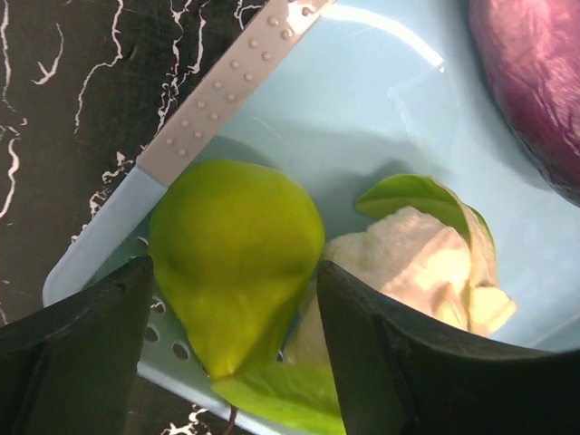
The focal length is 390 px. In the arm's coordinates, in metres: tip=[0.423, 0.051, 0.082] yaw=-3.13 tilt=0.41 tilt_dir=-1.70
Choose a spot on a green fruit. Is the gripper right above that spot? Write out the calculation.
Green fruit: at (236, 227)
Going straight down, the gripper lands at: (233, 267)
Gap right in the picture ≈ 0.001 m
Gap up in the picture ≈ 0.017 m
Picture right, in the arm's axes = (cos(yaw), sin(yaw)) = (cos(-3.13), sin(-3.13)) = (-1.000, -0.012)
Picture up, in the arm's axes = (-sin(yaw), cos(yaw)) = (0.012, -1.000)
Move = gap right · picture right + gap up · picture up = 0.001 · (-1.000, -0.012) + 0.017 · (0.012, -1.000) = (-0.001, -0.017) m
Target = tip + move = (0.423, 0.051) + (-0.001, -0.017) = (0.422, 0.034) m
Length of the move = √((-0.001)² + (-0.017)²) = 0.017 m
Lined up (within 0.02 m)? 0.017 < 0.02, so yes
